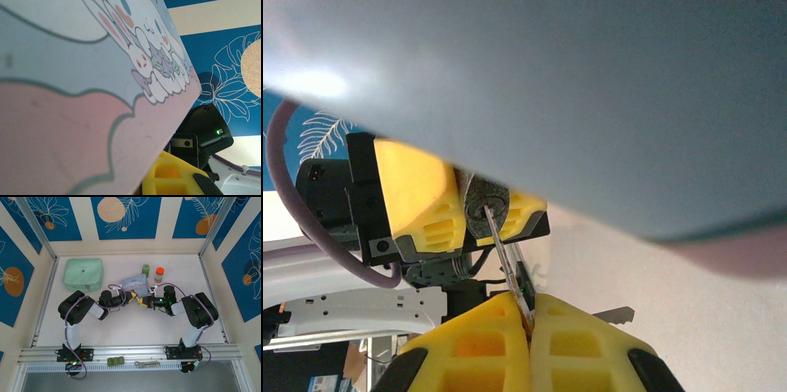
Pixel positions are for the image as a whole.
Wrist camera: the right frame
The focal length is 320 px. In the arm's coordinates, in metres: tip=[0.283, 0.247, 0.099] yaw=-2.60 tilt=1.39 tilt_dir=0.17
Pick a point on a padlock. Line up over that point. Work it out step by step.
Padlock: pixel (486, 204)
Going straight down, the gripper lands at: (777, 289)
Offset right in the picture: about -0.012 m
Offset up in the picture: about 0.030 m
Picture right, in the arm's axes = (cos(yaw), sin(yaw)) = (cos(-2.60), sin(-2.60)) = (-0.857, -0.516)
Picture up, in the arm's axes = (-sin(yaw), cos(yaw)) = (0.516, -0.857)
Move = offset right * picture right + offset up * picture up = -0.012 * (-0.857, -0.516) + 0.030 * (0.516, -0.857) = (0.026, -0.020) m
Goal = tip + move = (0.283, 0.247) + (0.026, -0.020) = (0.309, 0.227) m
Distance to move = sqrt(0.026^2 + (-0.020)^2) = 0.033 m
Lined up already (within 0.02 m)? 0.033 >= 0.02, so no
